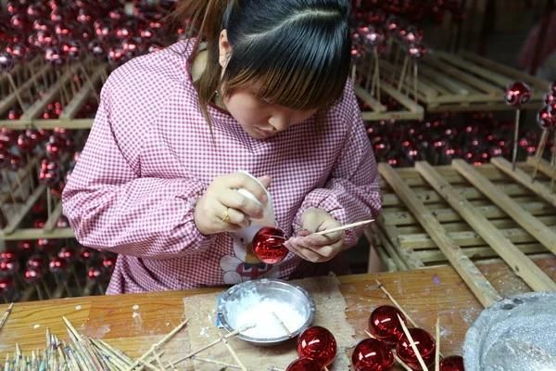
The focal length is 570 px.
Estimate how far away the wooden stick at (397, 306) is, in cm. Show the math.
Edges: (375, 281), (416, 327)
Physical span: about 12.2 cm
Apparent span = sqrt((416 - 375)^2 + (327 - 281)^2) = 62 px
Distance from the camera = focal length * physical span / apparent span = 570 * 12.2 / 62 = 112.2 cm
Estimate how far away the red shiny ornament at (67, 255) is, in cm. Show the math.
Edges: (57, 254), (75, 254)
Physical span: about 6.5 cm
Apparent span = 75 - 57 = 18 px
Distance from the camera = focal length * physical span / apparent span = 570 * 6.5 / 18 = 205.8 cm
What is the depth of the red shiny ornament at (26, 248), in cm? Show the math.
Edges: (17, 246), (34, 246)
Physical span: about 6.3 cm
Apparent span = 34 - 17 = 17 px
Distance from the camera = focal length * physical span / apparent span = 570 * 6.3 / 17 = 211.2 cm
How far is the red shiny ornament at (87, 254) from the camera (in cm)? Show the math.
Edges: (79, 252), (93, 257)
Physical span: about 5.4 cm
Apparent span = sqrt((93 - 79)^2 + (257 - 252)^2) = 15 px
Distance from the camera = focal length * physical span / apparent span = 570 * 5.4 / 15 = 205.2 cm
